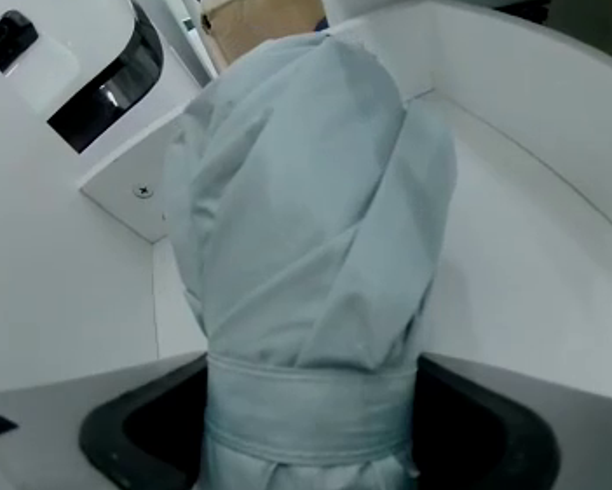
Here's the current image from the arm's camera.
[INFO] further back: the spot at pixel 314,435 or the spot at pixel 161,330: The spot at pixel 161,330
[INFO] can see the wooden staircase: No
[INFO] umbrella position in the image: 307,217
